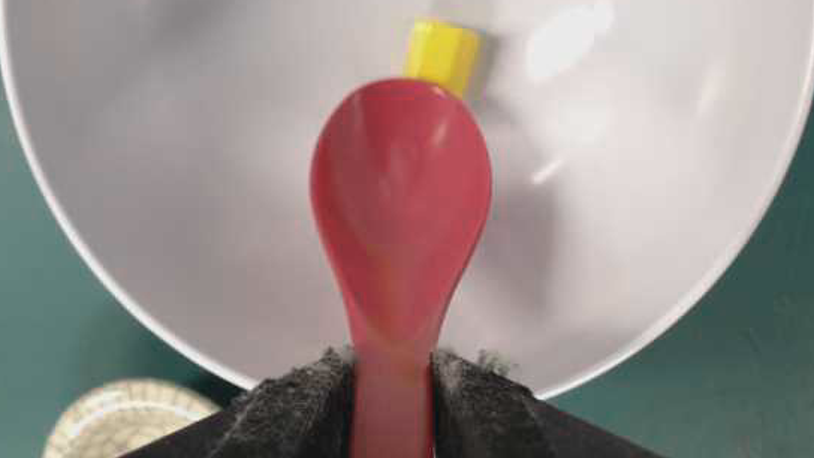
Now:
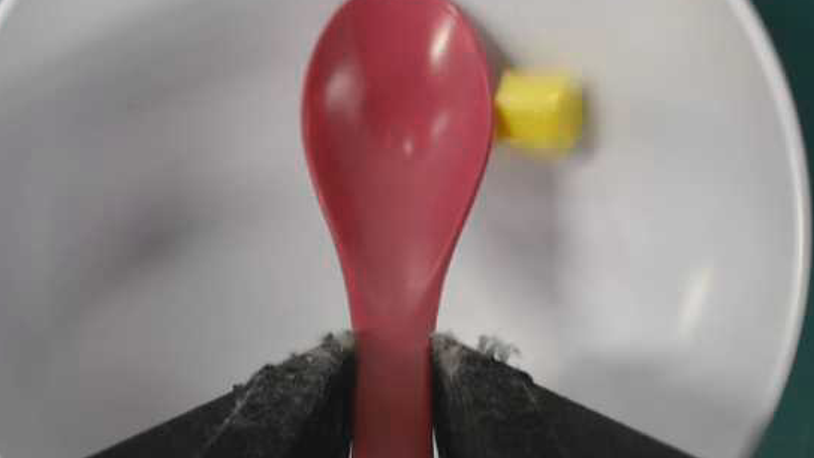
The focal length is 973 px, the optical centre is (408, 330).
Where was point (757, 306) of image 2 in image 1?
[779, 72]
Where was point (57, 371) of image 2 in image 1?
[106, 133]
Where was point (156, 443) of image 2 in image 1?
on the gripper
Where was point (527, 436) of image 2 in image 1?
on the gripper
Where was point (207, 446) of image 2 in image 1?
on the gripper
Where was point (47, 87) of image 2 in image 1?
out of view
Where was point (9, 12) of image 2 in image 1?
out of view
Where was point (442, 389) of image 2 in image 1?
on the gripper
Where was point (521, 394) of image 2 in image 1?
on the gripper
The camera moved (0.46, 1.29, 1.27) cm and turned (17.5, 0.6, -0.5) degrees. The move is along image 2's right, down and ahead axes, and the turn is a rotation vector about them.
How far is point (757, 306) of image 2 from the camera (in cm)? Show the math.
Match in image 1: (779, 72)
Lens distortion: small
Without the rotation = (779, 72) rotated by (-17.5, -0.6, 0.5) degrees = (757, 378)
Disparity in y = 378 - 306 = 72 px
Pixels from centre = 378 - 330 = 48 px
Depth = (focal length * move down - pixels from centre * move ahead) / disparity = (973 * 1.29 - 48 * 1.27) / 72 = (1255.17 - 60.96) / 72 = 1194.21 / 72 = 16.6 cm
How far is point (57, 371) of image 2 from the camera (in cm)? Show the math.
Match in image 1: (106, 133)
Lens distortion: small
Without the rotation = (106, 133) rotated by (-17.5, -0.6, 0.5) degrees = (100, 430)
Disparity in y = 430 - 371 = 59 px
Pixels from centre = 430 - 330 = 100 px
Depth = (focal length * move down - pixels from centre * move ahead) / disparity = (973 * 1.29 - 100 * 1.27) / 59 = (1255.17 - 127) / 59 = 1128.17 / 59 = 19.1 cm
